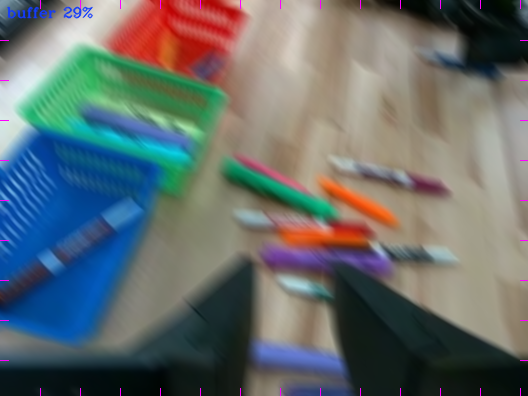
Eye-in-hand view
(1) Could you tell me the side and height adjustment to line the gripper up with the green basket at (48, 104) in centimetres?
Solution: Left 20.9 cm, then up 3.2 cm
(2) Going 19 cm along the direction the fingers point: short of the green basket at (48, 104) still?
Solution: Yes
